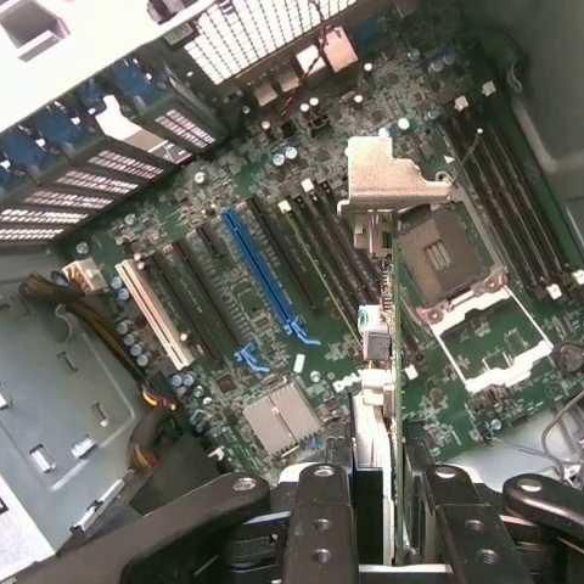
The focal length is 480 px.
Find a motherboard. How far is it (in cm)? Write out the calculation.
Pixel: (241, 282)
Edges: (177, 395), (535, 166)
Size in the image = sqrt((535 - 177)^2 + (395 - 166)^2) = 425 px
Real size: about 30.4 cm
Depth = focal length * real size / size in the image = 480 * 30.4 / 425 = 34.3 cm
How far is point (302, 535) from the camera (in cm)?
8.2
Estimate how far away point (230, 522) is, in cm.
9.5
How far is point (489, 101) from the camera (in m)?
0.330
